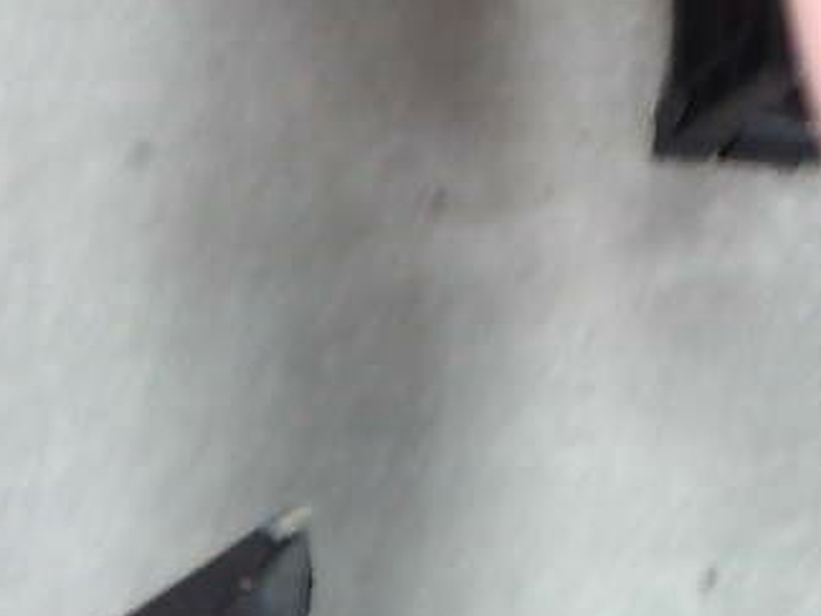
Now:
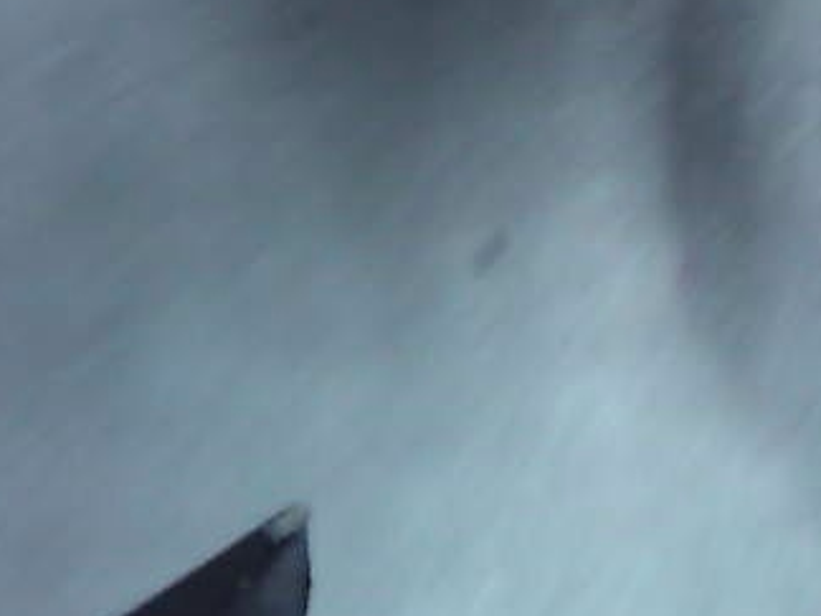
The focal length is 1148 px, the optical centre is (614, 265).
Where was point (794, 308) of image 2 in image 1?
out of view
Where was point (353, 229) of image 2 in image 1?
[609, 552]
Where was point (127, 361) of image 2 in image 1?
out of view
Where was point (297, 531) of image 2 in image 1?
on the gripper
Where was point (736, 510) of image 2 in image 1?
out of view
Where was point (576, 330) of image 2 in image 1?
out of view
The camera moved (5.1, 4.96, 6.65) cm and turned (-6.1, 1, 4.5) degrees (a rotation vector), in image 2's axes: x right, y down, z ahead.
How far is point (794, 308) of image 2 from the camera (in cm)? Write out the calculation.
Match in image 1: out of view, so can't triangulate
Depth ≈ 26.1 cm
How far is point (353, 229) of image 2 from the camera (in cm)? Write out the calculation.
Match in image 1: (609, 552)
Lens distortion: small
With the camera's turn undone = (609, 552) rotated by (6.1, -1, -4.5) degrees = (607, 425)
Disparity in x = 607 - 353 = 254 px
Pixels from centre = 607 - 614 = -7 px
Depth = (focal length · move right - pixels from centre · move ahead) / disparity = (1148 · 5.1 - (-7) · 6.65) / 254 = (5854.8 - (-46.55)) / 254 = 5901.35 / 254 = 23.2 cm
